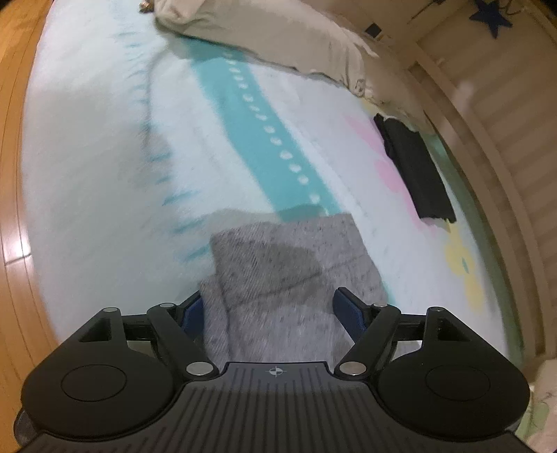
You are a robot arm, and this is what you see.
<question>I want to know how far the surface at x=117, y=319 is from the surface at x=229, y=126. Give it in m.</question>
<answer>I'd say 0.206 meters.</answer>
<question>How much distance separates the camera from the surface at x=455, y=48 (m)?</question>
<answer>The camera is 0.725 meters from the surface at x=455, y=48.</answer>
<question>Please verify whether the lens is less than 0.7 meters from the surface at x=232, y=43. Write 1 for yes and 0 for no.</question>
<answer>1</answer>
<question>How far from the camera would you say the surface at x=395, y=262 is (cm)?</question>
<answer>It's roughly 30.2 centimeters from the lens.</answer>
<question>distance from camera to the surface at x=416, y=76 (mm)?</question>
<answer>907 millimeters.</answer>
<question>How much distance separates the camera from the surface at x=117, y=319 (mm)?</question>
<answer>80 millimeters.</answer>
